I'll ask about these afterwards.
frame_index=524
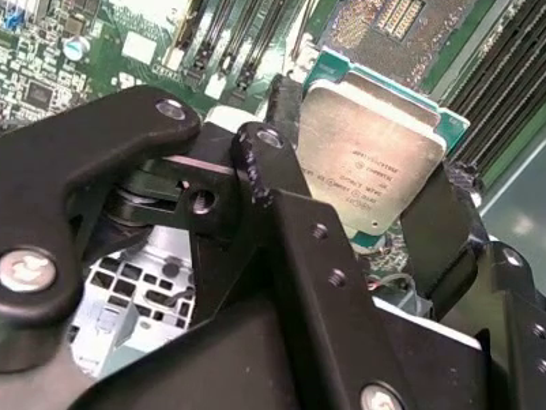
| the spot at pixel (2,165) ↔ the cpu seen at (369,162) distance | 4 inches |
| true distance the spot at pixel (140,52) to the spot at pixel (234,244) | 7 inches |
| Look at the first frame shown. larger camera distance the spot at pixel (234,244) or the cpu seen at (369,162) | the cpu seen at (369,162) |
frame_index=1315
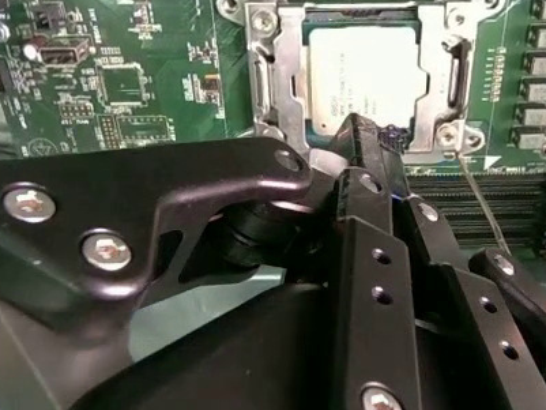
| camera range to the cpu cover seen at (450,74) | 8 inches |
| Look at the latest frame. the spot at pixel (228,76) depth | 8 inches |
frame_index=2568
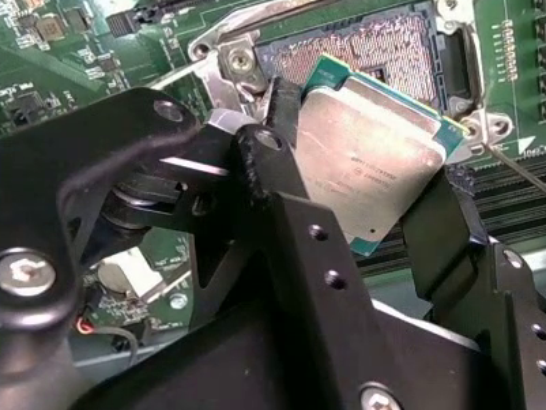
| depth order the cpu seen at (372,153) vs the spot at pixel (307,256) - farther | the cpu seen at (372,153) |
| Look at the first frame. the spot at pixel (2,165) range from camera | 3 inches |
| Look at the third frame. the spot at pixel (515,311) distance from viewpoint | 4 inches |
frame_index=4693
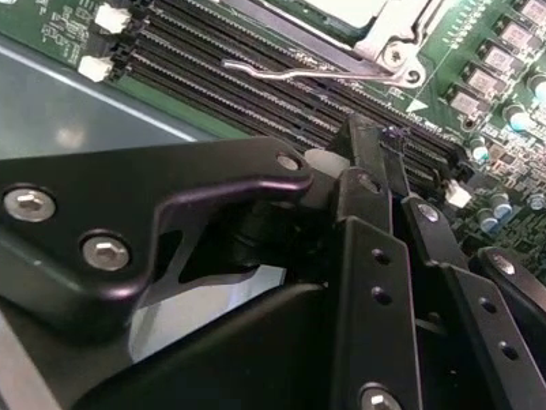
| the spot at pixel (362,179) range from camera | 5 inches |
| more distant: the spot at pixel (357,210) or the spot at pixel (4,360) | the spot at pixel (357,210) |
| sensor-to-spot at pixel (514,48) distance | 7 inches |
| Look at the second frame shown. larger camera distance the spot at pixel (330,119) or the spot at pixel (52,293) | the spot at pixel (330,119) |
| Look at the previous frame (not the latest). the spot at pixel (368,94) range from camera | 5 inches |
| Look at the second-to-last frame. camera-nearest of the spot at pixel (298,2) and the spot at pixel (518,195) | the spot at pixel (298,2) |
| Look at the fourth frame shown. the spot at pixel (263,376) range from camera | 3 inches |
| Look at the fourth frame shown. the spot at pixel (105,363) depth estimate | 3 inches |
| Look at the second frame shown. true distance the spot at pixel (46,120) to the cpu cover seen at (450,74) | 6 inches |
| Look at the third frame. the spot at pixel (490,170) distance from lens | 8 inches |
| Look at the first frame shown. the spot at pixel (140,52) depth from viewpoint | 10 inches |
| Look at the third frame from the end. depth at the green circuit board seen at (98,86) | 8 inches |
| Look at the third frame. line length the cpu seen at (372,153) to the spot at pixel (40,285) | 4 inches |
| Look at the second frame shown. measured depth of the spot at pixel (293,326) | 3 inches |
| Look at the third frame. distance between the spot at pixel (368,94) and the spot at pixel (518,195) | 4 inches |
